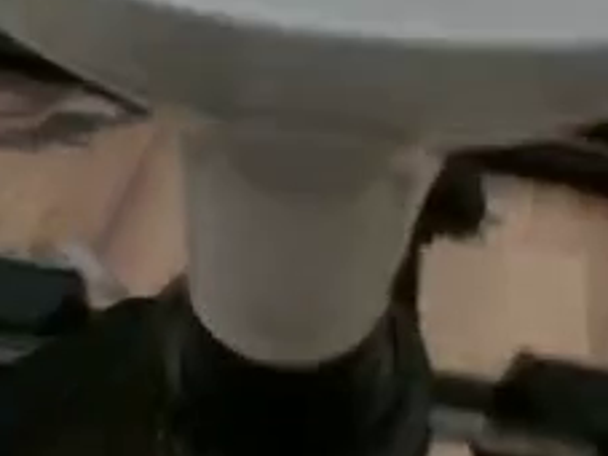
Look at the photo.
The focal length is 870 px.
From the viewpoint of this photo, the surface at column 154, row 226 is 18.0 inches away.
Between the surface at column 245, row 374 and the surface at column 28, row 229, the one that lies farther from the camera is the surface at column 28, row 229.
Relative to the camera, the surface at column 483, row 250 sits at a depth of 18.5 inches.
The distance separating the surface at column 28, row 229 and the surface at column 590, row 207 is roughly 12.3 inches.
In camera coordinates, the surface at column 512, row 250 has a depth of 18.5 inches.
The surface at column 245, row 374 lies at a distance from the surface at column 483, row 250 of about 13.6 inches.
